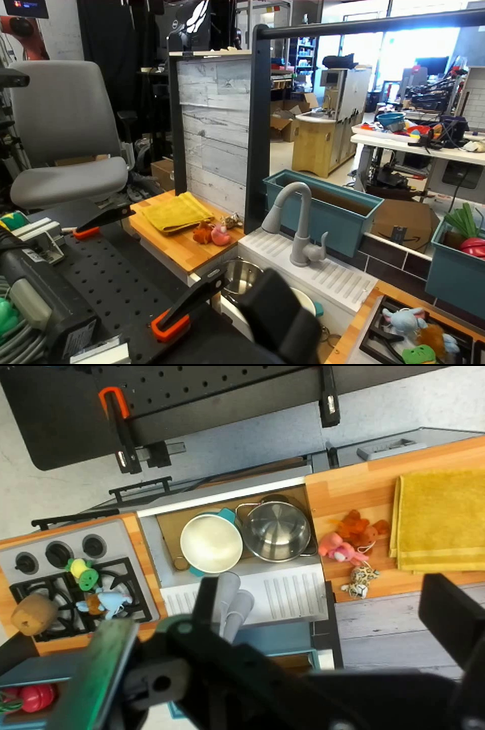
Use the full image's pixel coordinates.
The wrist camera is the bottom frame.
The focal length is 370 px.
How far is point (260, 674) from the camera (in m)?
0.086
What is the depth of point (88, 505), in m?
1.358
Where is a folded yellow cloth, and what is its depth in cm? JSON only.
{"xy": [454, 515], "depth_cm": 59.9}
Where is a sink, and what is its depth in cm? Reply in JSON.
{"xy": [156, 543], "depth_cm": 75.1}
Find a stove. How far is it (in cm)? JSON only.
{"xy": [77, 548], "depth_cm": 72.4}
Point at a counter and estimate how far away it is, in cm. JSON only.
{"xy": [362, 485], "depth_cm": 62.5}
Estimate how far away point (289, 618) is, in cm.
73.0
